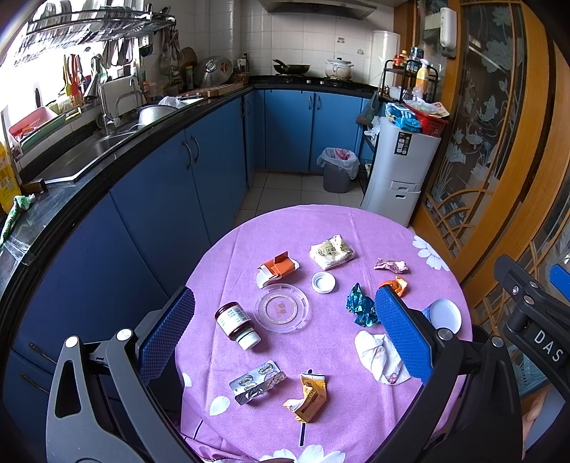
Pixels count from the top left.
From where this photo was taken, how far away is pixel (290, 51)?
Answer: 1.540 m
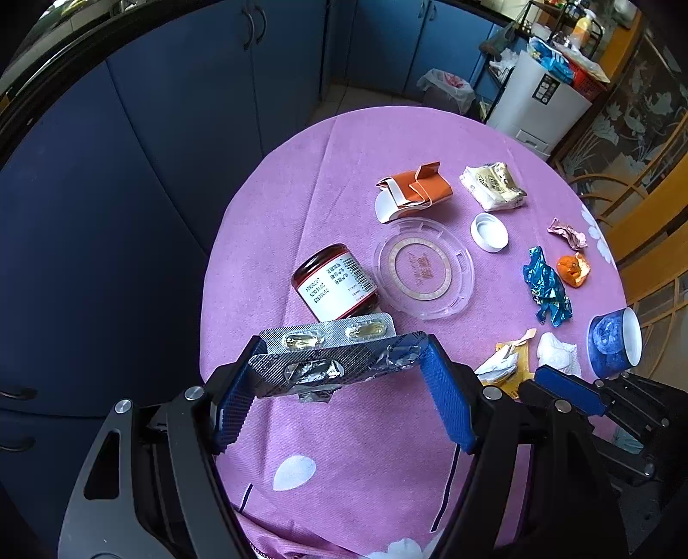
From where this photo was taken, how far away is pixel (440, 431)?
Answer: 0.166 m
